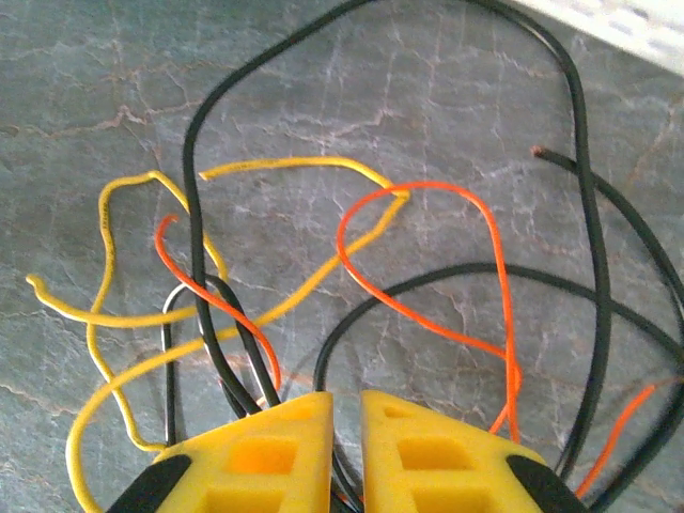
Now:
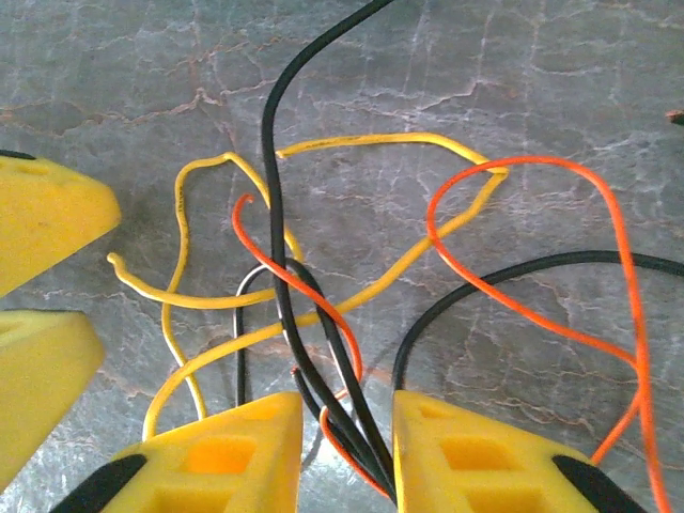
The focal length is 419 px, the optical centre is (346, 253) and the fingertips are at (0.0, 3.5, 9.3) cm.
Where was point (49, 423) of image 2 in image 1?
out of view
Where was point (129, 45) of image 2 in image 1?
[46, 58]
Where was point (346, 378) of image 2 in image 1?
[263, 386]
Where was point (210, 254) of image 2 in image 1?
[136, 270]
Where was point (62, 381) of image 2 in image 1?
out of view
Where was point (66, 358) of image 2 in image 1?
out of view
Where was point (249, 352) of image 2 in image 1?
[178, 364]
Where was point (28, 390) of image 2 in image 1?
out of view
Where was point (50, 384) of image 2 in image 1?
out of view
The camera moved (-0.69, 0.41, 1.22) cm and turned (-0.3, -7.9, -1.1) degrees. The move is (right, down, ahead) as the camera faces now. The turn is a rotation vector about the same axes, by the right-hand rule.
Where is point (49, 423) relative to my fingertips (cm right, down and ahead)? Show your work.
Match in image 1: out of view, so can't triangulate
Depth by eye ≈ 8.2 cm
Right of the camera = (x - centre x) · depth / focal length = (49 - 346) · 8.2 / 419 = -5.8 cm
Down from the camera = (y - centre y) · depth / focal length = (423 - 253) · 8.2 / 419 = 3.3 cm
From the fingertips = (right, down, depth) - fingertips = (-5.8, 3.3, 8.2) - (0.0, 3.5, 9.3) = (-5.8, -0.2, -1.1) cm
Would the fingertips close on that exact spot? no
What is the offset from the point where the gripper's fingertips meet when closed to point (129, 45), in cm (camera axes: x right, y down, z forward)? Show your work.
Match in image 1: (46, 58)
Lens distortion: small
Without the rotation = (46, 58) rotated by (0.3, 7.9, 1.1) degrees = (129, 67)
Parallax in y = 67 - 45 = 22 px
Pixels from centre = 67 - 253 = -186 px
Depth = (focal length · move down - pixels from centre · move ahead) / parallax = (419 · 0.41 - (-186) · 1.22) / 22 = (171.79 - (-226.92)) / 22 = 398.71 / 22 = 18.1 cm
Right of the camera ≈ -9.5 cm
Down from the camera ≈ -9.1 cm
From the fingertips = (right, down, depth) - fingertips = (-9.5, -9.1, 18.1) - (0.0, 3.5, 9.3) = (-9.5, -12.6, 8.8) cm
Would the fingertips close on that exact spot? no
